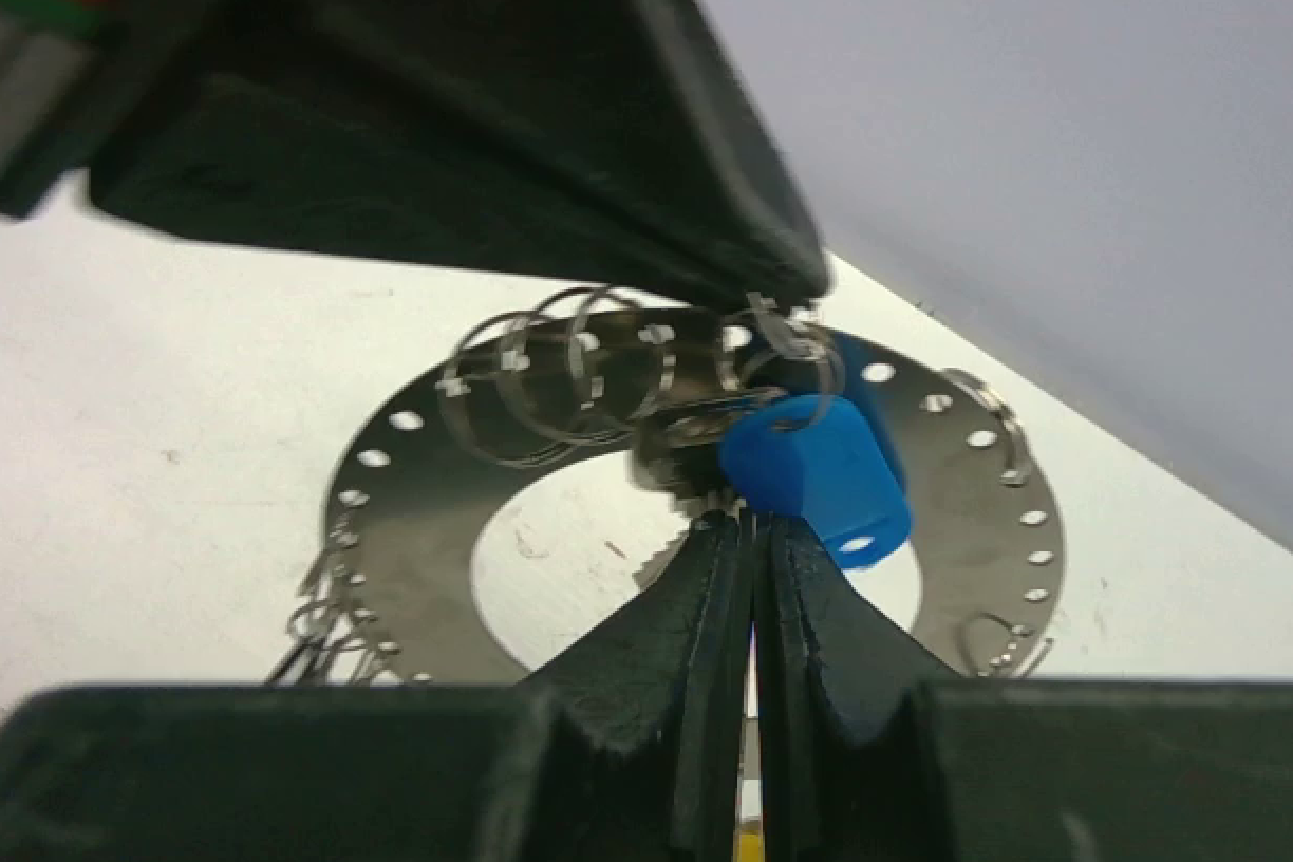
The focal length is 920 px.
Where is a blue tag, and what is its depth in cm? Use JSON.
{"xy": [810, 474], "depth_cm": 12.9}
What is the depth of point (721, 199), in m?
0.101
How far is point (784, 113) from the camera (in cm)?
73.8
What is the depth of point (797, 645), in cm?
9.2
